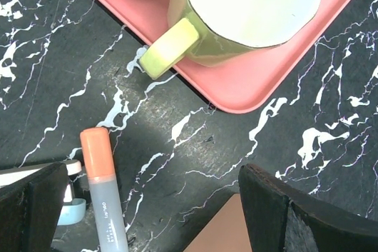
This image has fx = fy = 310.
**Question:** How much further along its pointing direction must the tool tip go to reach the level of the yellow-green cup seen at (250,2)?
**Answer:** Around 7.8 centimetres

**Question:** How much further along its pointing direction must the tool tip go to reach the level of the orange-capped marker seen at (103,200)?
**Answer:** Around 4.2 centimetres

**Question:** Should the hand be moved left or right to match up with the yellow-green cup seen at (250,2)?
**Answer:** Right

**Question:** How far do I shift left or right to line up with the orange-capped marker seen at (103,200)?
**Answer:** 4.6 centimetres left

